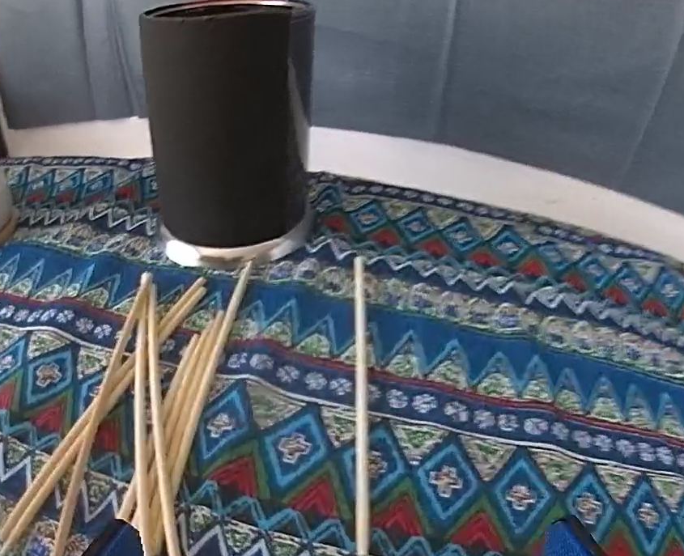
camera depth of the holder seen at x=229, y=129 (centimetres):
27
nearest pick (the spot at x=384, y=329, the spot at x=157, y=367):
spot at x=157, y=367
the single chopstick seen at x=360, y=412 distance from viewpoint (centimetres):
23
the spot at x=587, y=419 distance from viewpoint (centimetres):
24
